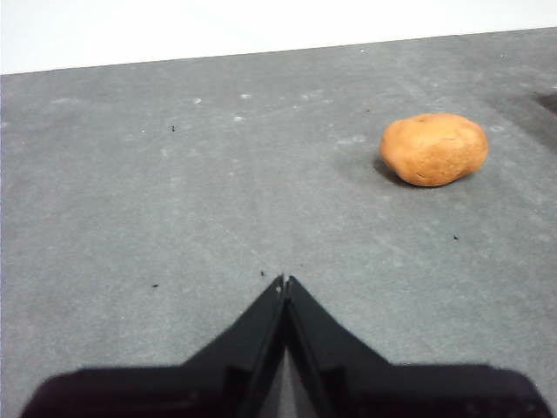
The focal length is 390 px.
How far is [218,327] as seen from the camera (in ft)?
0.780

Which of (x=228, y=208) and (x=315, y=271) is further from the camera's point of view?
(x=228, y=208)

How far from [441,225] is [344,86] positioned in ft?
1.001

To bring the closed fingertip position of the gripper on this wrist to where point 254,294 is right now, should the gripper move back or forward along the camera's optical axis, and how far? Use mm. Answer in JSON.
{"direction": "forward", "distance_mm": 124}

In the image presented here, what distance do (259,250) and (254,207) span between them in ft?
0.172

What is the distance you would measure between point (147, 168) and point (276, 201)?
0.140m

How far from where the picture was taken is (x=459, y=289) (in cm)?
25.6

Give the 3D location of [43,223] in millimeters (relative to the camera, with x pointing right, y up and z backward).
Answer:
(-197, -11, -323)

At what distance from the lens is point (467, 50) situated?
655 mm

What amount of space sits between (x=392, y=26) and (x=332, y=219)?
20.86 inches

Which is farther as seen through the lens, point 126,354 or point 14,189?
point 14,189

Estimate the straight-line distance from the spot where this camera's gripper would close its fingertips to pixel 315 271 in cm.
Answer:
14.2

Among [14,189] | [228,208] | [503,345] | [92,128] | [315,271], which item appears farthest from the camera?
[92,128]

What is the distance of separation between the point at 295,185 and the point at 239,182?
52 mm

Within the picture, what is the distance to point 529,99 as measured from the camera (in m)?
0.496

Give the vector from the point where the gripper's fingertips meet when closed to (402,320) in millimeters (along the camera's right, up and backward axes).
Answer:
(71, -40, -106)

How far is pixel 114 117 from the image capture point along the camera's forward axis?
486mm

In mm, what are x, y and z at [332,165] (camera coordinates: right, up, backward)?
(46, 42, -383)

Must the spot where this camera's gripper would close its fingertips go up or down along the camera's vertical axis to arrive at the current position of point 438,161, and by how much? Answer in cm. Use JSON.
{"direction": "up", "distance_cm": 6.6}

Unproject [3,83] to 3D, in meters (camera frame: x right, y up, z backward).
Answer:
(-0.426, 0.192, -0.599)

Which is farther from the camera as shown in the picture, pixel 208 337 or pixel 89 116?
pixel 89 116

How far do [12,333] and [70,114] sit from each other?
33.9cm

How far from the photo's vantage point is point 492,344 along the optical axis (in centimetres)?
22.4

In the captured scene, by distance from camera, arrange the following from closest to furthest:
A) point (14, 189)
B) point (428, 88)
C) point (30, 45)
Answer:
point (14, 189) → point (428, 88) → point (30, 45)

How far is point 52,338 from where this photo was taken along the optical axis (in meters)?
0.235

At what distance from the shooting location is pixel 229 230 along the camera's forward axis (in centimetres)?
30.9

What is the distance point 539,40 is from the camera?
2.283ft
